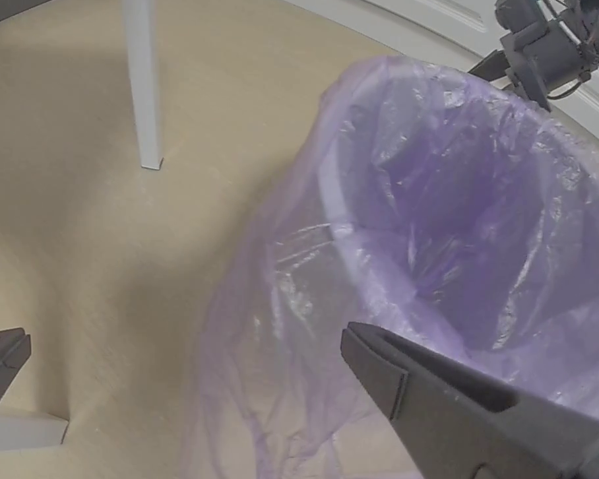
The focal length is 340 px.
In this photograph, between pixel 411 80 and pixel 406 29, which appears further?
pixel 406 29

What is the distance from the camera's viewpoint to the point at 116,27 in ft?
1.85

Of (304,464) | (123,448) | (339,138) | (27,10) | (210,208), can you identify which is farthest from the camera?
(27,10)

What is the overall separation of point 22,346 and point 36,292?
29.0cm

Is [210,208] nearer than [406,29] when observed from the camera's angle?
Yes

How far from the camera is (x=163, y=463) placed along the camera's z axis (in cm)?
26.8

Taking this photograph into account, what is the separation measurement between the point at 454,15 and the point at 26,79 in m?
0.85

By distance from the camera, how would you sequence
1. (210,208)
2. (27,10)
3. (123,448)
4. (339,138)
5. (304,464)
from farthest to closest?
(27,10) > (210,208) > (304,464) > (123,448) > (339,138)

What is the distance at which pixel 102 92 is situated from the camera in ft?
1.49

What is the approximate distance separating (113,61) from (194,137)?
25.7 cm

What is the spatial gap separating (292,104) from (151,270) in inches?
14.23

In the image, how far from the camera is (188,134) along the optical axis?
17.97 inches

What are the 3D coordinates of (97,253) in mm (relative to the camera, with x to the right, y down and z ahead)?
(-217, 23, 336)

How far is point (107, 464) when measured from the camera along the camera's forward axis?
250 millimetres

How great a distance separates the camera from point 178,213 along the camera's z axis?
391mm

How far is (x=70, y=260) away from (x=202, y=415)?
0.698 ft

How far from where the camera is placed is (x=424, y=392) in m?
0.07

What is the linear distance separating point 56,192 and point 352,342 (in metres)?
0.41

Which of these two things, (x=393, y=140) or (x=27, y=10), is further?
(x=27, y=10)

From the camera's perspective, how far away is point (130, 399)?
0.929 feet

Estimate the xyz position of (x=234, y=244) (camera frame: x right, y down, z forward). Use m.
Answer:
(-0.073, 0.007, 0.394)

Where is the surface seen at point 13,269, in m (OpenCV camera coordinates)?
(-0.305, 0.049, 0.292)

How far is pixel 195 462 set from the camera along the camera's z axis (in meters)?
0.28
